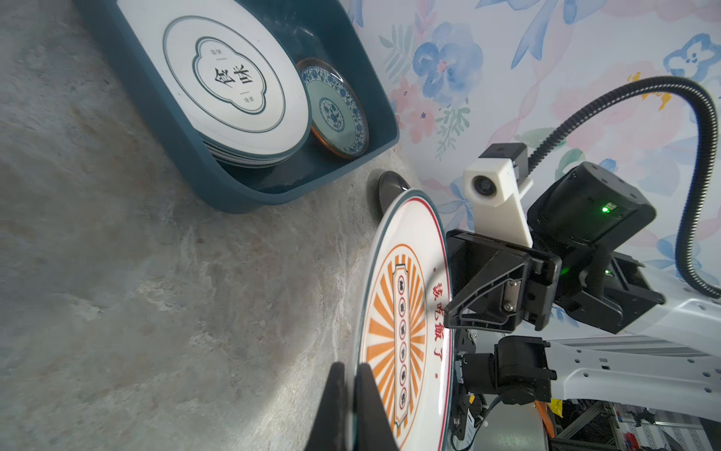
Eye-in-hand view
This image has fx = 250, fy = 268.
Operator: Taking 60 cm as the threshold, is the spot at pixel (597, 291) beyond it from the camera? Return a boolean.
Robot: False
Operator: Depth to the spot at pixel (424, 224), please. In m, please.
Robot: About 0.176 m.
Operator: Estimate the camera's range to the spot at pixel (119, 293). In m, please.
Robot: About 0.172 m.
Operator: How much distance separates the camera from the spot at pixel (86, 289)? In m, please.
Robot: About 0.161 m.
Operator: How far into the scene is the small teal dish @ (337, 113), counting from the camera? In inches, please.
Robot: About 15.9 in.
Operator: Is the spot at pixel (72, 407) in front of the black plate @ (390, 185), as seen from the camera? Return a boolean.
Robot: True
